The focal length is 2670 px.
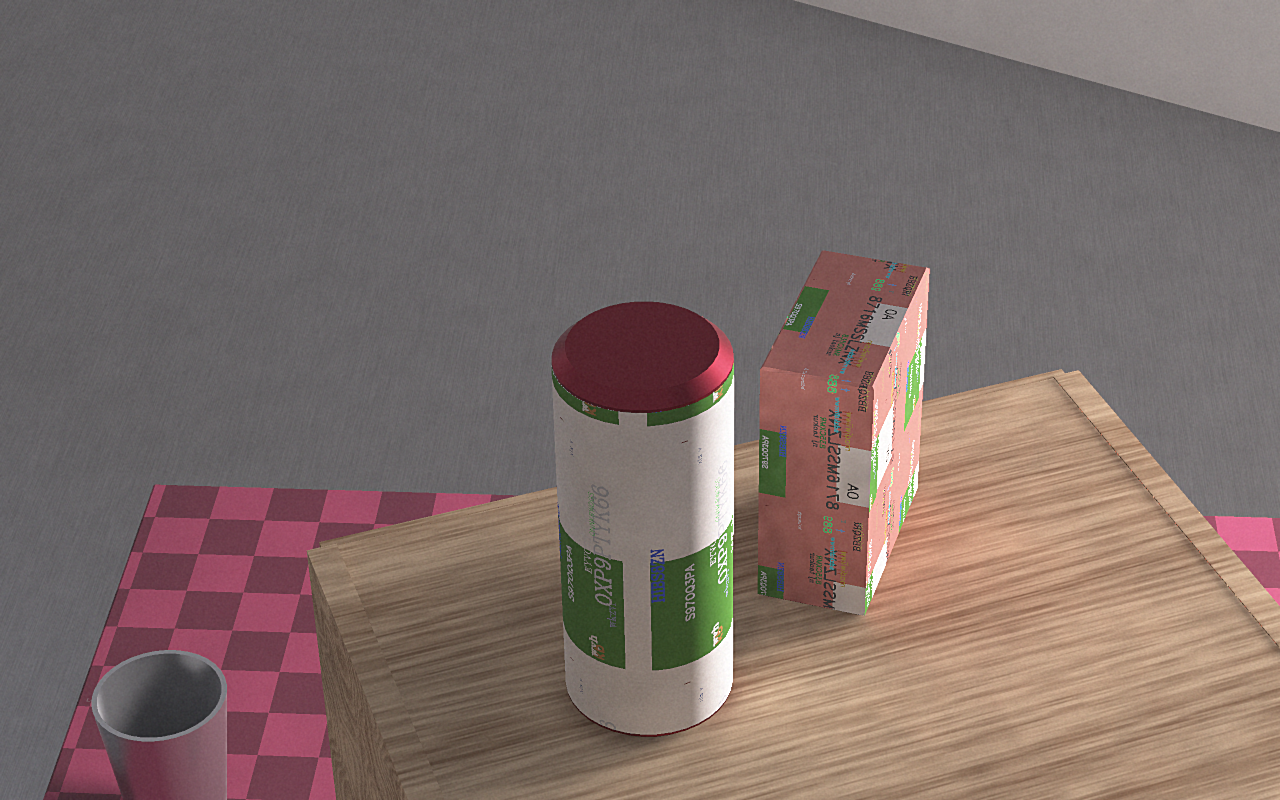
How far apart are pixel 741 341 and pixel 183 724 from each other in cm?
201.7

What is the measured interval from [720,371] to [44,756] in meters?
2.273

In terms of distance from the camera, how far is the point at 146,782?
1.494 m

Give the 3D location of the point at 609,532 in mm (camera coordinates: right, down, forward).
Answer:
(-9, 39, 782)

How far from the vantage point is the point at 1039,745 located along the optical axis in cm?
82.8

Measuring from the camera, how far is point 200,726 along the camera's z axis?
1478 mm

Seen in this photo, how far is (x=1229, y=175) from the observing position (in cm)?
382.5

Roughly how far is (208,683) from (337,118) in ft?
8.366

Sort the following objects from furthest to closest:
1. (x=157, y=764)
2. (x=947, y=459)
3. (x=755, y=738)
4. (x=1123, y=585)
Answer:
(x=157, y=764), (x=947, y=459), (x=1123, y=585), (x=755, y=738)

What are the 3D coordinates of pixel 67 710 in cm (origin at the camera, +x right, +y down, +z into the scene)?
(-63.5, 34.5, 295.9)

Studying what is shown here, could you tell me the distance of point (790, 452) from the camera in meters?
0.848

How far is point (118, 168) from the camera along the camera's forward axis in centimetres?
389.5

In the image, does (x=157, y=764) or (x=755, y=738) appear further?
(x=157, y=764)

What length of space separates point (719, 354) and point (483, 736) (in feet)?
0.505

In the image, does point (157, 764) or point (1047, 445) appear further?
point (157, 764)

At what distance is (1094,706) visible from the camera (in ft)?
2.760

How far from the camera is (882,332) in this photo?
0.846 m

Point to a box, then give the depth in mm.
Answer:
[840, 430], 836 mm
